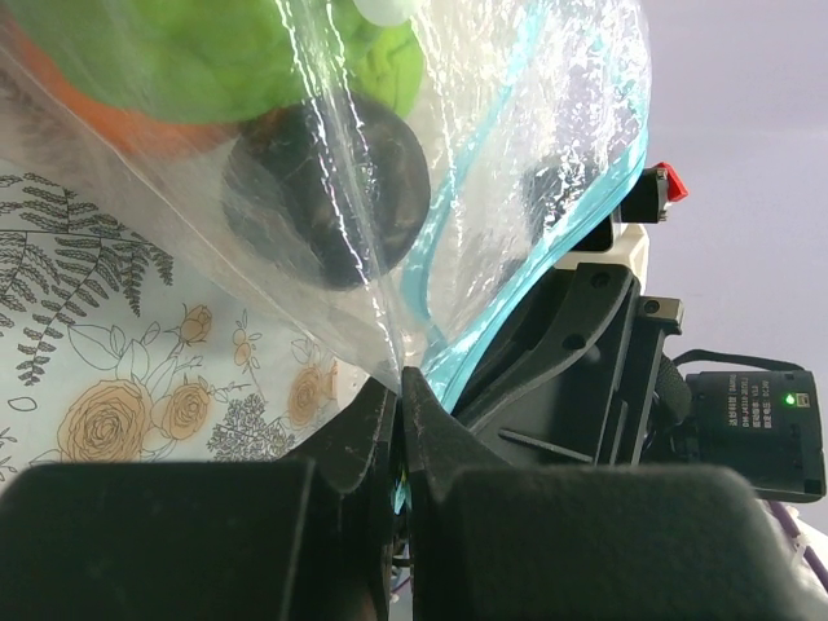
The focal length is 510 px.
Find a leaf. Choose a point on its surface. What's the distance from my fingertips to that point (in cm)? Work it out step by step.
Where the fingertips would meet: at (399, 376), depth: about 14.9 cm
Leaf: at (91, 339), depth: about 18.0 cm
Forward = object depth - fingertip depth = 18.0 - 14.9 = 3.1 cm
Right of the fingertips: about -11.0 cm
Down from the fingertips: about -0.9 cm
Total distance = sqrt(forward^2 + right^2 + down^2) = sqrt(3.1^2 + (-11.0)^2 + (-0.9)^2) = 11.5 cm
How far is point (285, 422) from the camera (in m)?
0.311
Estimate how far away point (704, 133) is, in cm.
73.2
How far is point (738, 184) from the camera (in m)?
0.716
